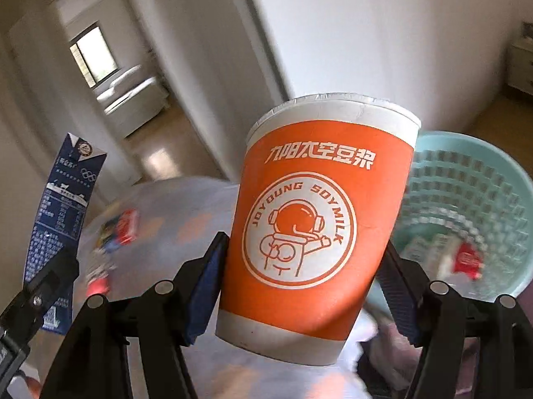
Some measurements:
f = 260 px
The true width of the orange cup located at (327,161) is 6.5 cm.
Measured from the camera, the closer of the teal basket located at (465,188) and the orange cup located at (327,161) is the orange cup.
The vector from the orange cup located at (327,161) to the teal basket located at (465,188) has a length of 36.2 cm.
